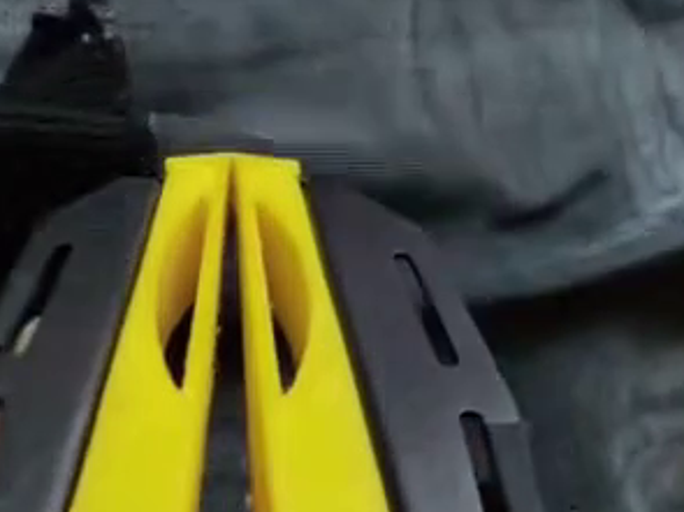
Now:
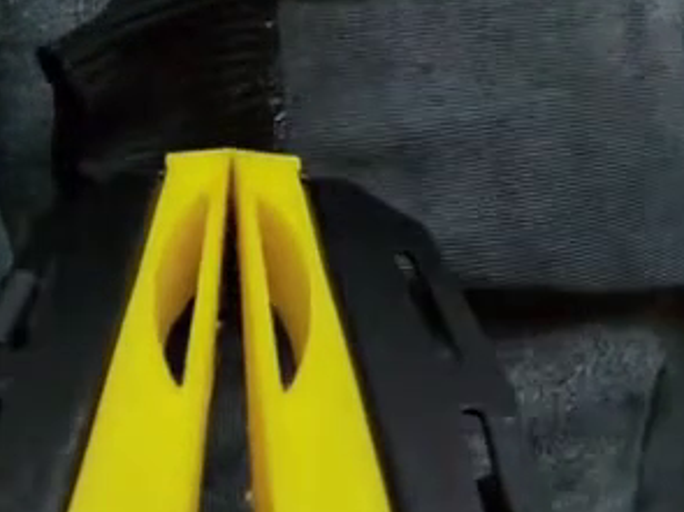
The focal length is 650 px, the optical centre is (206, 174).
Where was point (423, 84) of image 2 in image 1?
[175, 96]
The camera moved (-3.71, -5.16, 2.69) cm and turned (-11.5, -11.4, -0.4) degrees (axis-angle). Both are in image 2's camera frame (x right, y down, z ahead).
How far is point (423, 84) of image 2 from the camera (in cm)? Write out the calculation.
Match in image 1: (175, 96)
Lens distortion: too large to triangulate
Estimated depth ≈ 22.1 cm
